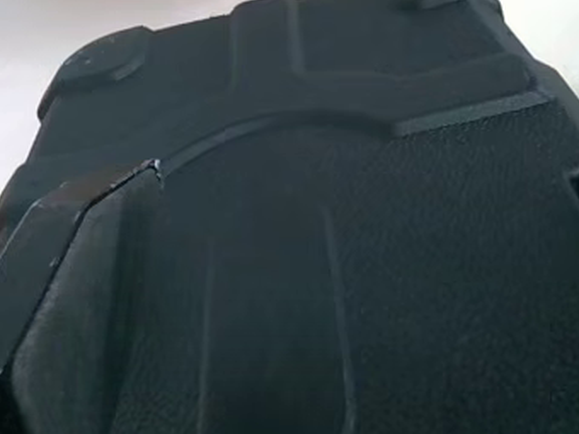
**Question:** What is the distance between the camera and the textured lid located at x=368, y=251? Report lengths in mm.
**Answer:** 107

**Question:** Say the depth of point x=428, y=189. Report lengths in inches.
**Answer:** 4.5

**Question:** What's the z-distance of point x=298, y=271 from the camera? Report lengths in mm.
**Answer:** 107

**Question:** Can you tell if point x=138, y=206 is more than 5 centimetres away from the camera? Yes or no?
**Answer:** Yes.

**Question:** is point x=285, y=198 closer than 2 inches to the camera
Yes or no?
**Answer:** No.

